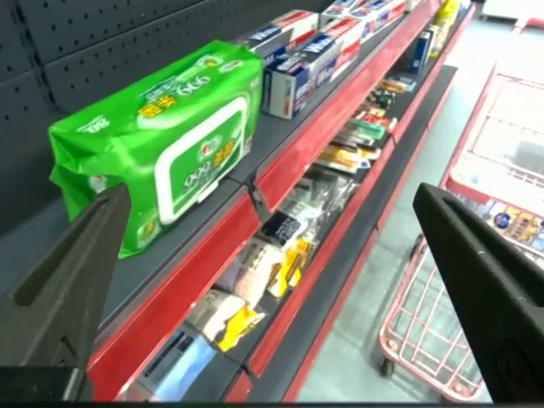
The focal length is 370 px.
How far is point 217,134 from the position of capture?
30.7 centimetres

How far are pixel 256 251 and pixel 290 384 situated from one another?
19.55 inches

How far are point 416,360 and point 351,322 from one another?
22.2 centimetres

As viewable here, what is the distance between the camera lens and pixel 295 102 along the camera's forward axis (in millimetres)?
454

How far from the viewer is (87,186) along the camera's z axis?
0.248 metres

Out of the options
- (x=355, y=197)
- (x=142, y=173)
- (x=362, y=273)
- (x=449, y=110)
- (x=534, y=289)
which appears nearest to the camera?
(x=534, y=289)

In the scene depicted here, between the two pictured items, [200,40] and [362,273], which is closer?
[200,40]

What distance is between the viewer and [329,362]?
1.191 meters

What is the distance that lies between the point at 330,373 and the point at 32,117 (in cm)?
106.5

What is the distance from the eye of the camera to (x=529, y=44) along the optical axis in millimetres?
3062

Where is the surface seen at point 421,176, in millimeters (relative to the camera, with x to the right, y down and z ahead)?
(717, -134, 1870)

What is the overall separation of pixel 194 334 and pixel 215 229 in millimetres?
392

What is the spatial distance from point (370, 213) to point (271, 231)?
31.16 inches

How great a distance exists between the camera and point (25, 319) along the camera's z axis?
0.072 m

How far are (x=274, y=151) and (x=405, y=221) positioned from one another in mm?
1350

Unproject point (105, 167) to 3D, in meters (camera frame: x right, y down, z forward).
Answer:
(-0.107, -0.024, 0.234)

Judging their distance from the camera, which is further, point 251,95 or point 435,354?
point 435,354

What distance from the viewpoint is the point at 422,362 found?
3.915 feet

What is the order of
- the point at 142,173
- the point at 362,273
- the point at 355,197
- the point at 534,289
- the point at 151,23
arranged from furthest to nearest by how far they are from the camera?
1. the point at 362,273
2. the point at 355,197
3. the point at 151,23
4. the point at 142,173
5. the point at 534,289

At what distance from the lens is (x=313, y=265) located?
83.2cm

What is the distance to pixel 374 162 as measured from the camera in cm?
110.4

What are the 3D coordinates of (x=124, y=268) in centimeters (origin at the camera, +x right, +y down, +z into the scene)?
(-11.9, 5.1, 29.2)
